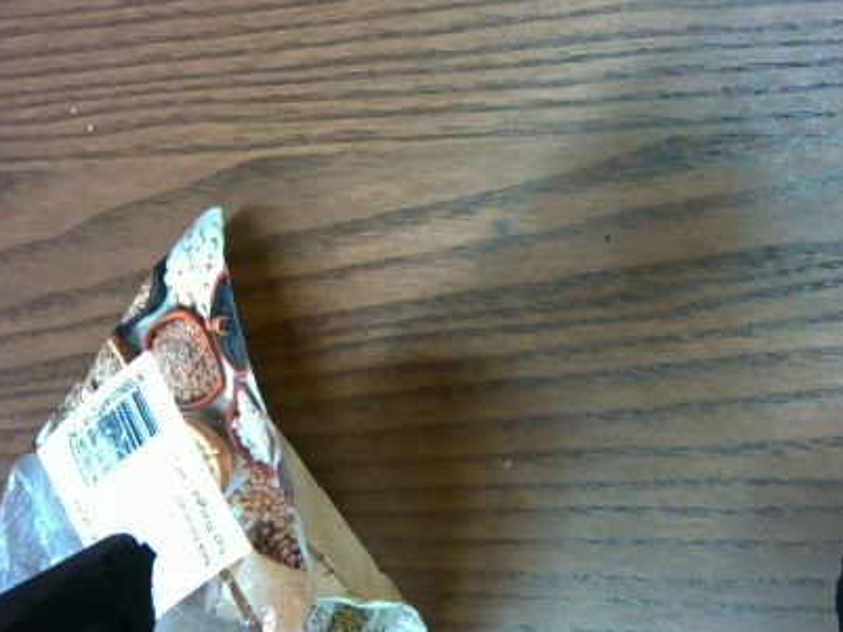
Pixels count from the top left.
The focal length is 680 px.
I want to know the distance between the gripper fingertips and the packet at <293, 630>. Use centimeters.
6.2 cm

How far back from the lens is the barcode label at <106, 441>? Use centimeters.
14.5 cm

If the jaws kept going straight ahead, would they pass within 4 cm of the barcode label at <106, 441>? Answer yes or no.
no

